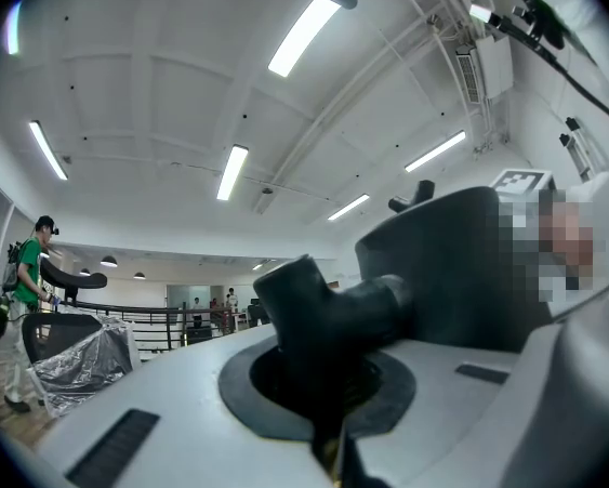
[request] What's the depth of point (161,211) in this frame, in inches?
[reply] It's 119.4 in away.
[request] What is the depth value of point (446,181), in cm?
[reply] 299.5 cm.
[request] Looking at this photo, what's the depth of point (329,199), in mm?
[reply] Its depth is about 4407 mm.
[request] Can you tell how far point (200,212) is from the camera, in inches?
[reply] It's roughly 141.7 in from the lens.
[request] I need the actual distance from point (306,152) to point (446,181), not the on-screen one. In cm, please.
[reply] The distance is about 339.7 cm.
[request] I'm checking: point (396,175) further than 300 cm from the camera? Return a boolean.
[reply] true
